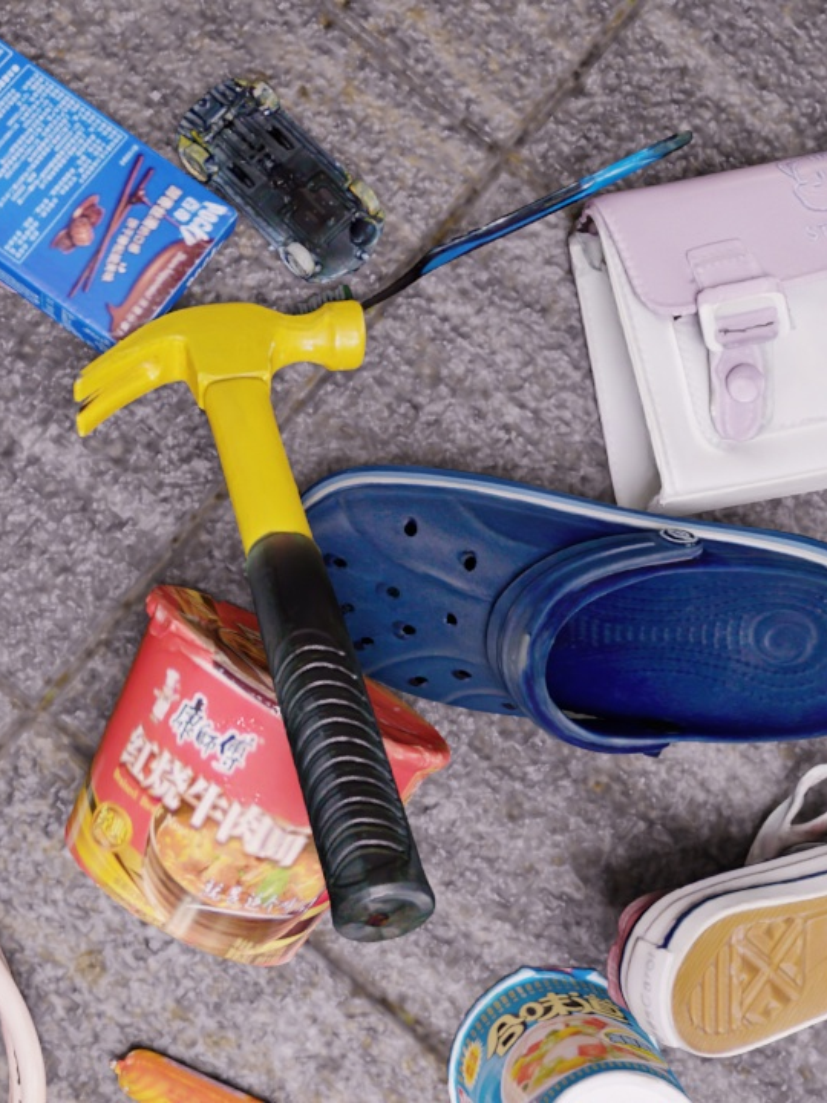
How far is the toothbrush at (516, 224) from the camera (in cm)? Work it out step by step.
Edges: (299, 312), (691, 132)
Actual size across the line of sight ~ 18.7 cm
Size in the image = sqrt((691 - 299)**2 + (312 - 132)**2) = 431 px
Focal length ~ 1410 px
Distance from the camera = focal length * actual size / size in the image = 1410 * 18.7 / 431 = 61.2 cm
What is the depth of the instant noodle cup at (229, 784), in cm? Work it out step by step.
Edges: (148, 595), (447, 763)
Actual size across the line of sight ~ 14.0 cm
Size in the image = sqrt((447 - 148)**2 + (763 - 595)**2) = 343 px
Distance from the camera = focal length * actual size / size in the image = 1410 * 14.0 / 343 = 57.6 cm
